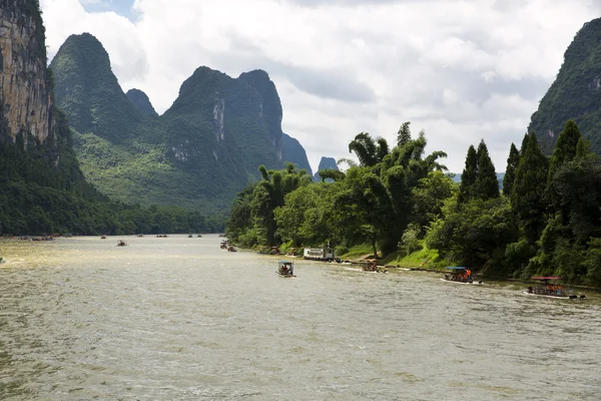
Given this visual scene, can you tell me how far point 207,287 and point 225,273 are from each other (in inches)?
606

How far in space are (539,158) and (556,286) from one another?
1724 cm

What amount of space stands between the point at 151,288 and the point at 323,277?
19950mm

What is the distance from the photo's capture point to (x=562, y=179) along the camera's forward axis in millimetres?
52938

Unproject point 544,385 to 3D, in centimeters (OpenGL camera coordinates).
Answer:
(858, -650, -2177)

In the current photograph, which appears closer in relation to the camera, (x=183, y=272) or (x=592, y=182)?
(x=592, y=182)

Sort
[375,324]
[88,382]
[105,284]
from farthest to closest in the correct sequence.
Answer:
[105,284], [375,324], [88,382]

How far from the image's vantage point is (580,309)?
4053 centimetres

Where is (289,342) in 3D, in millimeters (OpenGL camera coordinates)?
(-484, -6524, -28469)

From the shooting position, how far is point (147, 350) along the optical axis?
2605 cm

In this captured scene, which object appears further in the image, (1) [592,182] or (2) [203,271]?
(2) [203,271]

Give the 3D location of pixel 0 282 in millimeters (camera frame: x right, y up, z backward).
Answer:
(-24102, -6559, -49688)

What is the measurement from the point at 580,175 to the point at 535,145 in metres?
10.7

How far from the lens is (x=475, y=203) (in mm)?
67125

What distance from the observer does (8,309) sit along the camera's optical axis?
35.4 m

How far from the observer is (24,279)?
52.9 metres

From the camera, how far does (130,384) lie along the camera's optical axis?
20.9 metres

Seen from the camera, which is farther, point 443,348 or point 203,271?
point 203,271

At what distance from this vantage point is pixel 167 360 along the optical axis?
24.4m

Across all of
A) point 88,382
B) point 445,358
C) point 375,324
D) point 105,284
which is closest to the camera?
point 88,382

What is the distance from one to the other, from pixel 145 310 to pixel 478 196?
150 ft

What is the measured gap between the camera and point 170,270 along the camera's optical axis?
2729 inches

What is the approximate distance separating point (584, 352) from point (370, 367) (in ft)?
33.2
